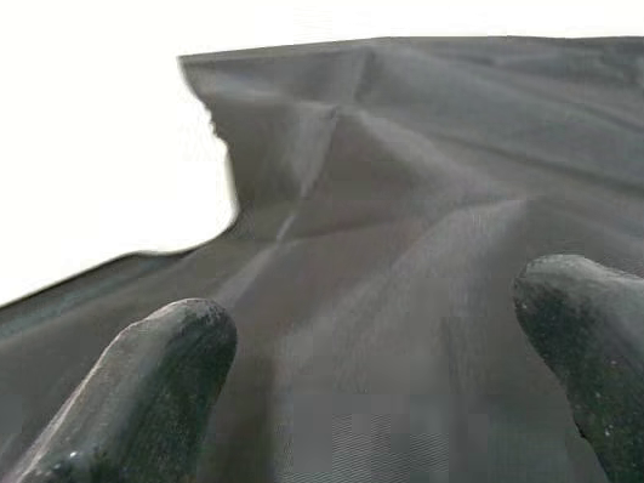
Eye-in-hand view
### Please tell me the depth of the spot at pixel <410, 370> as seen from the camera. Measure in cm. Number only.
12.9

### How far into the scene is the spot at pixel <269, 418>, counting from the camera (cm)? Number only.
11.4

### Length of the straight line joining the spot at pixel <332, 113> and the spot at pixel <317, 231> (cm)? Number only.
9.1

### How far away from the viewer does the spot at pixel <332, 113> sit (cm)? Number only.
27.7

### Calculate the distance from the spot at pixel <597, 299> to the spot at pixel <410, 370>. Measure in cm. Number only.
6.2

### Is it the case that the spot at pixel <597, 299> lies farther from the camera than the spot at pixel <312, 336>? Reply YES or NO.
NO

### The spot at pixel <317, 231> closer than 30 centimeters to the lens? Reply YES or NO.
YES

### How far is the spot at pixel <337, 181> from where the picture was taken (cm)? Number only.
24.2

